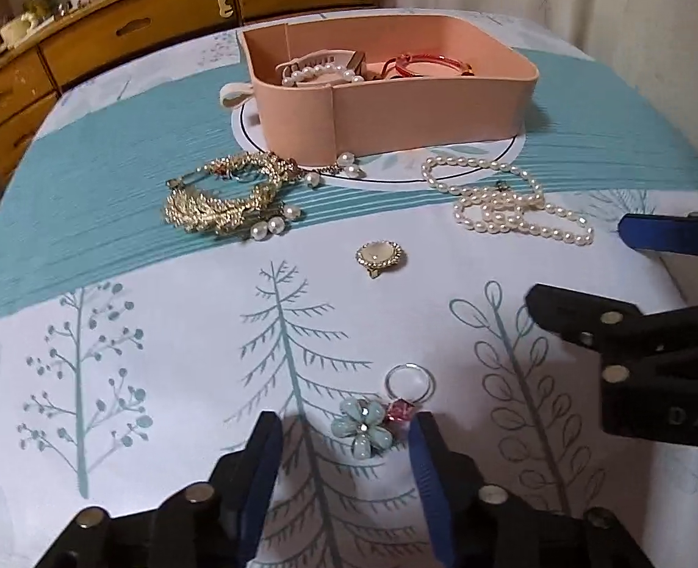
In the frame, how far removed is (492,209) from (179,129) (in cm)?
21.5

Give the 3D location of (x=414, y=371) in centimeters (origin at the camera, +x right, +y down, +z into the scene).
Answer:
(2.5, 3.2, 13.6)

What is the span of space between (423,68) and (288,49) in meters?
0.109

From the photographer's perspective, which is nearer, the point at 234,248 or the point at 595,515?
the point at 595,515

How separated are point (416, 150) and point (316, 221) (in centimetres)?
7.9

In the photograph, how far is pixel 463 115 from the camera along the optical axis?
0.196 metres

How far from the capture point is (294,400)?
0.131m

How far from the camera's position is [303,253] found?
168mm

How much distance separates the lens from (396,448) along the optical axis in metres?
0.121

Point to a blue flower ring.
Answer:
(366, 430)

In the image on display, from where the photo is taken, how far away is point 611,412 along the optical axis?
0.076 m

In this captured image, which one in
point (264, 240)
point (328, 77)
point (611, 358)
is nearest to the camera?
point (611, 358)

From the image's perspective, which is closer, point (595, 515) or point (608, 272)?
point (595, 515)

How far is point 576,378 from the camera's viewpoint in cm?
13.2

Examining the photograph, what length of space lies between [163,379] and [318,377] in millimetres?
64

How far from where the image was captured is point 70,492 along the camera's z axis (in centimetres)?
10.7

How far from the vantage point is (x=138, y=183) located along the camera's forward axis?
8.09 inches

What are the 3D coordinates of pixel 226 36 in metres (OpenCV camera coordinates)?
(-0.139, -0.295, 0.354)

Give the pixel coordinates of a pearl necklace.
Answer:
(507, 208)

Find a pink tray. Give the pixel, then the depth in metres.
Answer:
[421,104], 0.184 metres

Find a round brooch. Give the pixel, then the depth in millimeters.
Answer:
[379, 256], 161 millimeters
